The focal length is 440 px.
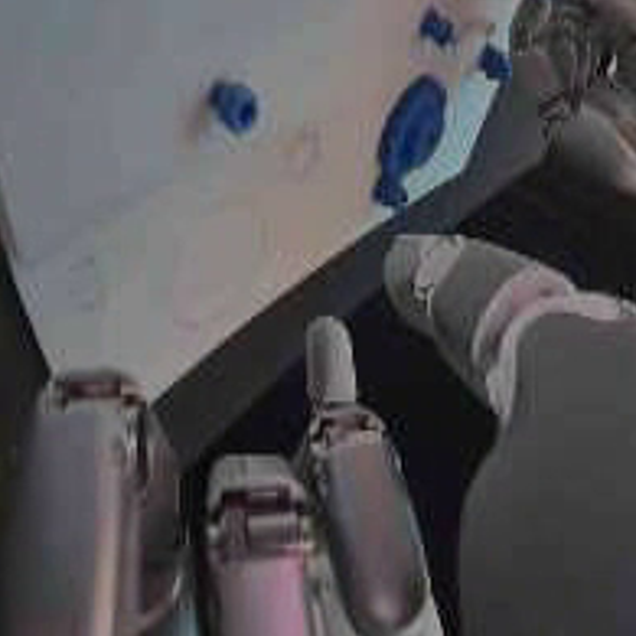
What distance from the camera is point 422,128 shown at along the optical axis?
0.28 m

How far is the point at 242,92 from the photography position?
14.7 cm

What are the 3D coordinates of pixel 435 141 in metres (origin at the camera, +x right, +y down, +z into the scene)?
(0.077, -0.100, 0.297)

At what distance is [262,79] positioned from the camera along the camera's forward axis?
0.556 ft

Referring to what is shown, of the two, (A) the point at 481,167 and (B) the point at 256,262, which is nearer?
(B) the point at 256,262

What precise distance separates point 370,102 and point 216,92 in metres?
0.12

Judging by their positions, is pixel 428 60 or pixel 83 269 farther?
pixel 428 60

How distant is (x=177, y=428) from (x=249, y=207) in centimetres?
12.9

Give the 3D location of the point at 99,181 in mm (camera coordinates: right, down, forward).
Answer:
(-70, -35, 135)

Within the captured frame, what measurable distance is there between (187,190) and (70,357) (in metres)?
0.07

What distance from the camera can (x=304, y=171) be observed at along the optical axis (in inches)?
9.41

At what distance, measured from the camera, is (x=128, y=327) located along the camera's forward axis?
19.4 cm

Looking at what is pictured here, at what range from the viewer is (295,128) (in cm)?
21.0

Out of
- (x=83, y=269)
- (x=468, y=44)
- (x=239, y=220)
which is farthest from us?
(x=468, y=44)

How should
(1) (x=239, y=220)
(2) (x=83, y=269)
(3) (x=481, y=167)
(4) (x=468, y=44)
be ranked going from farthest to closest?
(3) (x=481, y=167)
(4) (x=468, y=44)
(1) (x=239, y=220)
(2) (x=83, y=269)

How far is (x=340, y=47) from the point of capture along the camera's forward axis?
19.6 cm

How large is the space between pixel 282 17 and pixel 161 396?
0.552ft

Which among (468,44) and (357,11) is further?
(468,44)

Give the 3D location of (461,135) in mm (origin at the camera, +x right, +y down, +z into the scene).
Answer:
(125, -138, 385)

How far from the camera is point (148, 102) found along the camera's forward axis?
13.4 cm

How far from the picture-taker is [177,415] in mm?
272

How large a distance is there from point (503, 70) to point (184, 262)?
0.857ft
